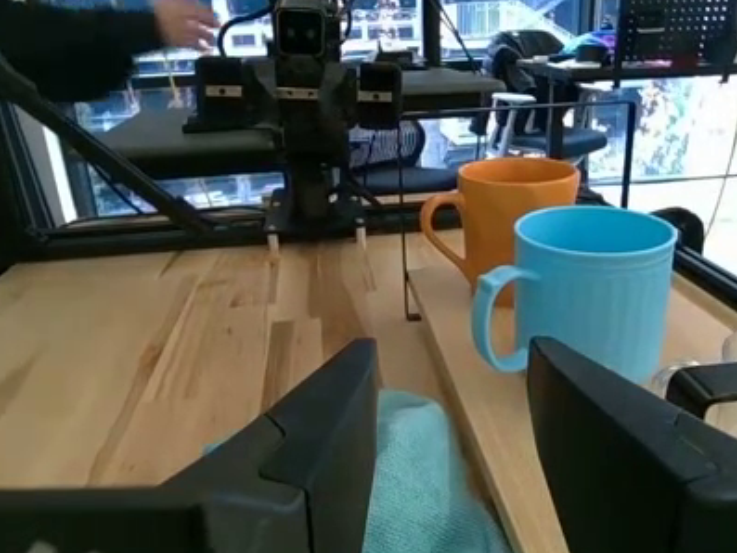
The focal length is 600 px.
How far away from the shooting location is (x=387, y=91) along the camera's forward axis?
1.919ft

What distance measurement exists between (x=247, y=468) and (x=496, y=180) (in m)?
0.44

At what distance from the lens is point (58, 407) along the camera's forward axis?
0.45 metres

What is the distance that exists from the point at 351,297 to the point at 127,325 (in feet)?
0.69

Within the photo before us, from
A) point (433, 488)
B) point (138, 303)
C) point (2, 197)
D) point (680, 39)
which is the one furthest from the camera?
point (680, 39)

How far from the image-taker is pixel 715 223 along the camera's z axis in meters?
3.48

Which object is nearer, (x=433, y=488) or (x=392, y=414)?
(x=433, y=488)

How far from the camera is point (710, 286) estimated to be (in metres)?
0.56

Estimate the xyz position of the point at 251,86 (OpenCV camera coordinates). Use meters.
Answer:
(-0.108, -0.177, 0.561)

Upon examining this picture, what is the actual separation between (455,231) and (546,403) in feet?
2.27

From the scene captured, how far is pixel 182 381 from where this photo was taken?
47.4 centimetres

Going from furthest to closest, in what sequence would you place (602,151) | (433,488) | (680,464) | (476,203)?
(602,151)
(476,203)
(433,488)
(680,464)

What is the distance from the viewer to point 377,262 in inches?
26.89

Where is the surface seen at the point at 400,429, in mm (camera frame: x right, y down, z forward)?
(18, 85, 340)

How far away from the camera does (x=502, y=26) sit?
12.213 ft

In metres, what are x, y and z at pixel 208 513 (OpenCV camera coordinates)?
(-0.009, 0.014, 0.036)

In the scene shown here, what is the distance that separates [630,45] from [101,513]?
271.0 centimetres

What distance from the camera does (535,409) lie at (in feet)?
0.33

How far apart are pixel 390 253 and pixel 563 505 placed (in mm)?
619

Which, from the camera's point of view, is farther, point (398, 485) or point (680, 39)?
point (680, 39)

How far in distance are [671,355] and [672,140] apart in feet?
12.69

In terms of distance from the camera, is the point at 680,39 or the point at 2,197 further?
the point at 680,39

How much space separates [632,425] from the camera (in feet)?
0.23
